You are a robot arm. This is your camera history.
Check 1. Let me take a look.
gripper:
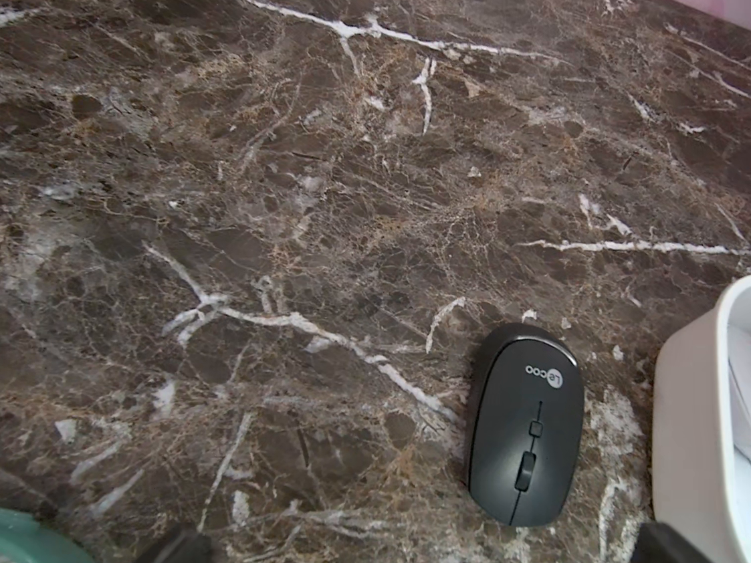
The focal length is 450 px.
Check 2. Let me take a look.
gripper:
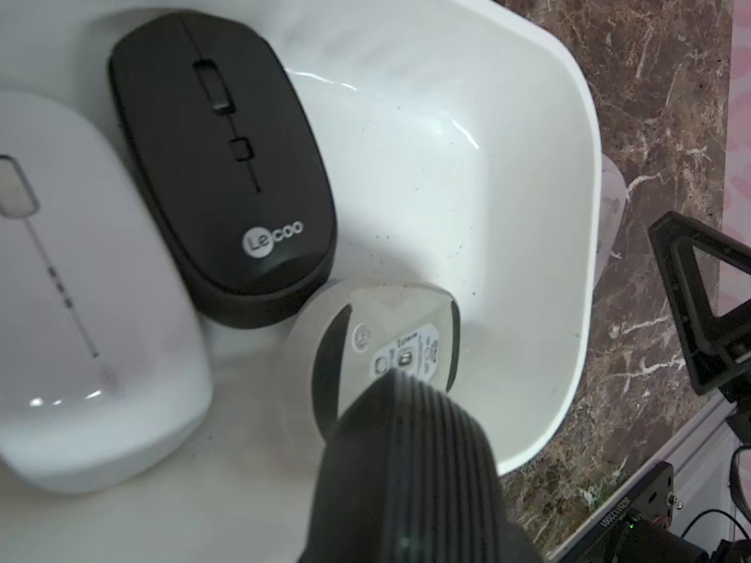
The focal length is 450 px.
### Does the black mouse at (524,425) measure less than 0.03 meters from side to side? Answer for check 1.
no

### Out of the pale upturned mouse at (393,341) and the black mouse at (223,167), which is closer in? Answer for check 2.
the black mouse

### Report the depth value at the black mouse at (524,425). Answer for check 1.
0.219 meters

